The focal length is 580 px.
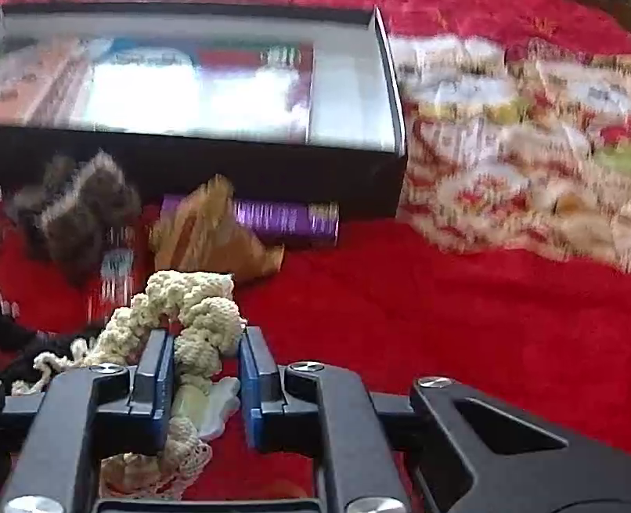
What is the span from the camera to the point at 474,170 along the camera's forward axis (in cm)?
31.9

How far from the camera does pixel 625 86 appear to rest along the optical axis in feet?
1.439

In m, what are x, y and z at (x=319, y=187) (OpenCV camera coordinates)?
(0.002, -0.031, 0.265)

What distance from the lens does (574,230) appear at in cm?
28.5

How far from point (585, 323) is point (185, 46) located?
33.6 centimetres

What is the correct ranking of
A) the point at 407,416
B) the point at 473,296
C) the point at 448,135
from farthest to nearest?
the point at 448,135 > the point at 473,296 > the point at 407,416

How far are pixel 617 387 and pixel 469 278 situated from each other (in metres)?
0.082

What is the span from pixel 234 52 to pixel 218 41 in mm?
22

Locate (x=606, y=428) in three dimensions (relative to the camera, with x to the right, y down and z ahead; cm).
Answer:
(11.3, 6.6, 19.6)

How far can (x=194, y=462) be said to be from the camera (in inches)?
4.93

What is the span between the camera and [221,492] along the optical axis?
0.547ft

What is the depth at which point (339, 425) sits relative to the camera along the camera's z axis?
0.261 ft

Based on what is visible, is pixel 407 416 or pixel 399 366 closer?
pixel 407 416

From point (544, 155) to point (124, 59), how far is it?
299mm

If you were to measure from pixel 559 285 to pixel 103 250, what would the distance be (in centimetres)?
20.1

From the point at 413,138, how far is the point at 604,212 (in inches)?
4.86

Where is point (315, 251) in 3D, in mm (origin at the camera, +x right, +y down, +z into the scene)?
(0, -2, 258)

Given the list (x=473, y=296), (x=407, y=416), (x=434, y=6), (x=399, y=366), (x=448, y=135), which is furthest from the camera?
(x=434, y=6)

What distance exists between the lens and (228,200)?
0.215 metres

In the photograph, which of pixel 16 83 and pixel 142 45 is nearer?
pixel 16 83

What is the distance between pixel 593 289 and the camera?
0.829ft

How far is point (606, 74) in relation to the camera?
0.454 metres

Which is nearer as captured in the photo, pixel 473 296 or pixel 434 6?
pixel 473 296
